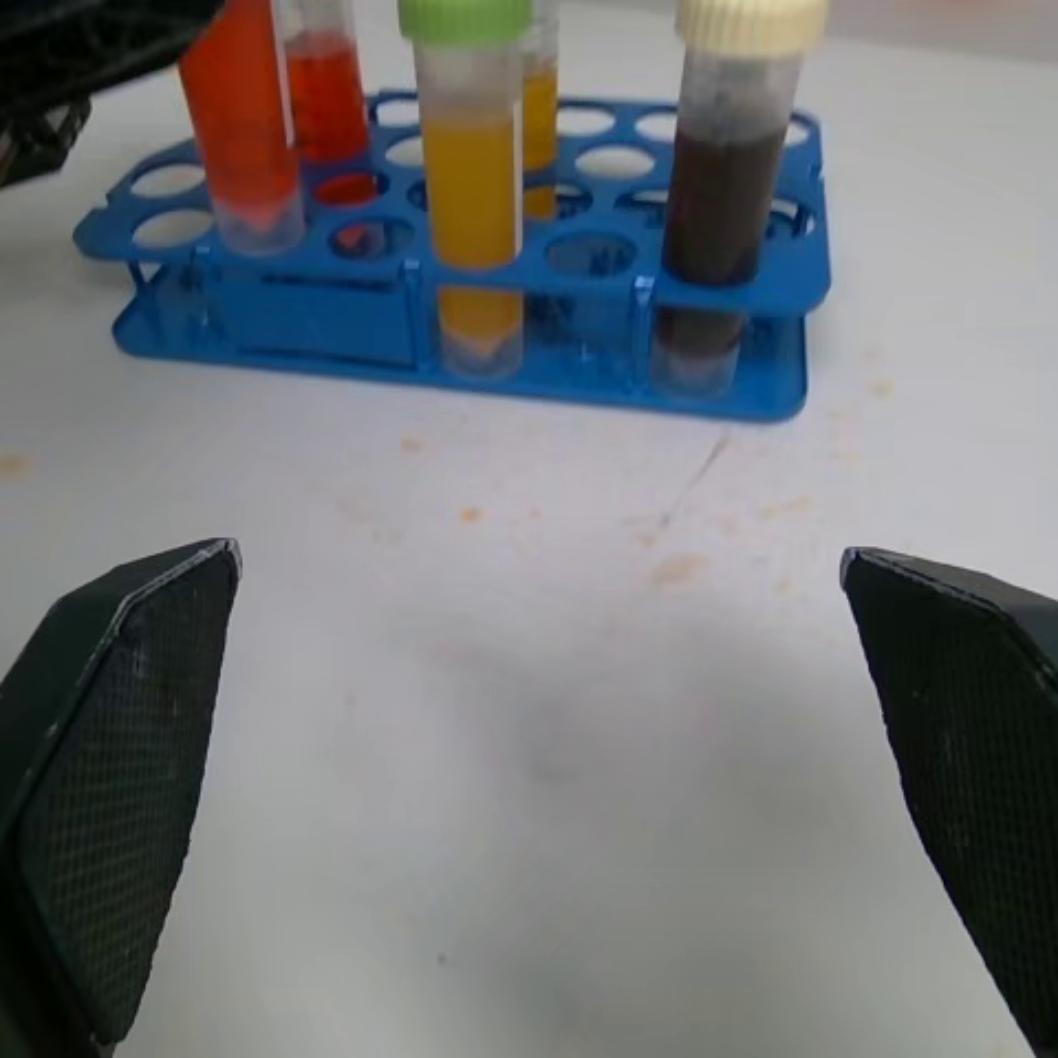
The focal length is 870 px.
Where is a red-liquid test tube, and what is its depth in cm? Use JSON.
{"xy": [234, 71], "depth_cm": 23.4}
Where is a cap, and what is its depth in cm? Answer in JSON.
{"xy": [783, 38], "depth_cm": 19.9}
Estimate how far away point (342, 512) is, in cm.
26.4
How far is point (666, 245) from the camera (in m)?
0.25
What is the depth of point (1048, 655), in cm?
6.9
